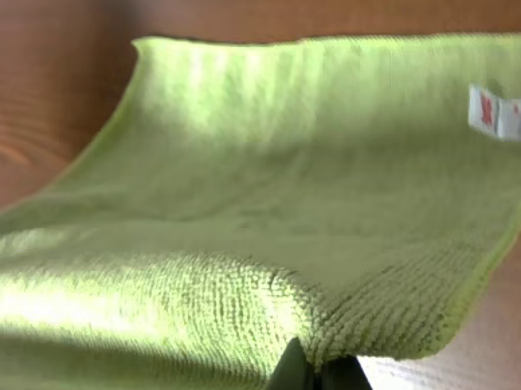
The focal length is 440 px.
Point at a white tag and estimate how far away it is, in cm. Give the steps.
Position in the image: (502, 118)
Edges: (497, 138), (507, 99)
Size in the image = √((507 - 497)² + (138 - 99)²) = 40 px
Real size ≈ 2.0 cm
Depth = focal length · real size / size in the image = 440 · 2.0 / 40 = 22.0 cm
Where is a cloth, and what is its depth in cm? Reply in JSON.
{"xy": [288, 204], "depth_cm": 25.7}
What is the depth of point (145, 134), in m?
0.33
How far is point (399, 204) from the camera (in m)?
0.23
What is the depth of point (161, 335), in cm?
15.2
